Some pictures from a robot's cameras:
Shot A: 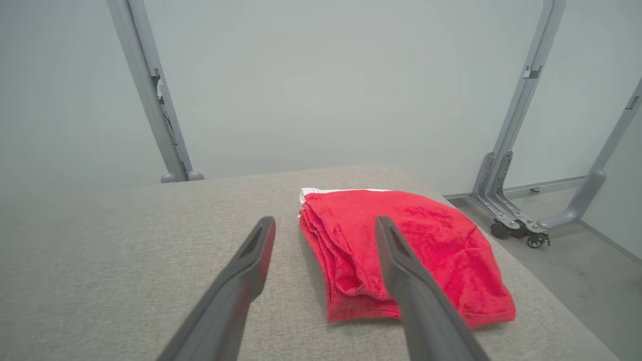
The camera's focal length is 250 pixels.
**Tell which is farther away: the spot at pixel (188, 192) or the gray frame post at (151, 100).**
The gray frame post at (151, 100).

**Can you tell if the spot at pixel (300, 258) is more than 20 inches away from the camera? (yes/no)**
No.

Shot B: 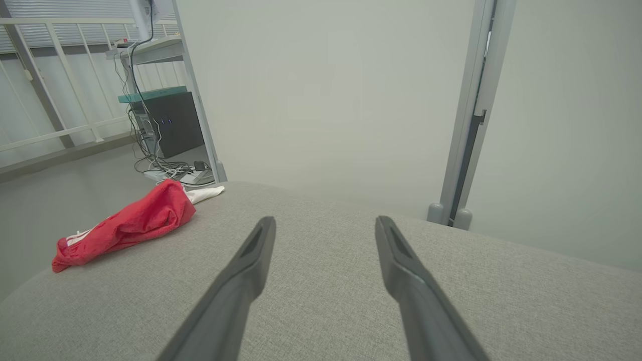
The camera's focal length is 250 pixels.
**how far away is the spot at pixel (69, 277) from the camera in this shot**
14.5 inches.

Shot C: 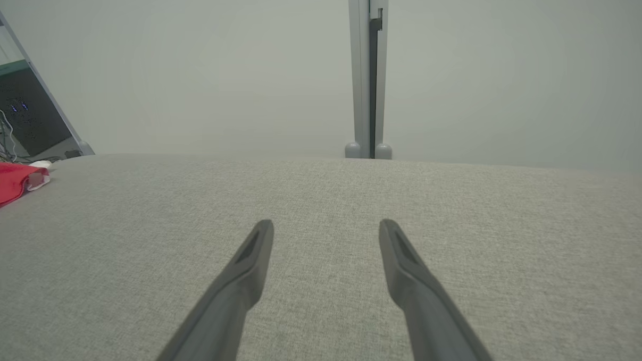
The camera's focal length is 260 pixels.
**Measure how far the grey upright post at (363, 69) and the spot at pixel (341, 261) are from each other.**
19.2 inches.

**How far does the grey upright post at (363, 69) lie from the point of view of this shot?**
22.2 inches.

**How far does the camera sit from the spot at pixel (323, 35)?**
21.5 inches.

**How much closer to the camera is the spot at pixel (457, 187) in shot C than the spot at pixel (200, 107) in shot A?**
14.5 inches.

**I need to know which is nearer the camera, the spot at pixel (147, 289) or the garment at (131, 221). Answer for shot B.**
The spot at pixel (147, 289).

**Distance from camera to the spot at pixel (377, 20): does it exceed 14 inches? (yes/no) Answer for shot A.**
Yes.

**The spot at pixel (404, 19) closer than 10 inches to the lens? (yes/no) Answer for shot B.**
No.

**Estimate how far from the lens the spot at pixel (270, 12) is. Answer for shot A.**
21.2 inches.

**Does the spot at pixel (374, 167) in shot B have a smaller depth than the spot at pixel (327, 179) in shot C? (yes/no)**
No.

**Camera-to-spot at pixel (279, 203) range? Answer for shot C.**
9.6 inches.

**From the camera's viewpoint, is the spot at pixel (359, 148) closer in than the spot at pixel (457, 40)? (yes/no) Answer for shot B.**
No.

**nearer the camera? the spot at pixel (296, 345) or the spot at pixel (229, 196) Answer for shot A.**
The spot at pixel (296, 345).

